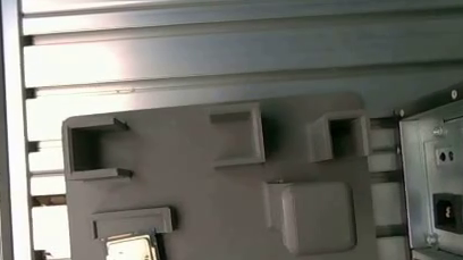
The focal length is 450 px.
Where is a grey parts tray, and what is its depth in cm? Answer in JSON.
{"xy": [250, 193], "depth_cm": 32.2}
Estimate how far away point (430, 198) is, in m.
0.31
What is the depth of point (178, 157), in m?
0.32
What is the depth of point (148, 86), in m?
0.33
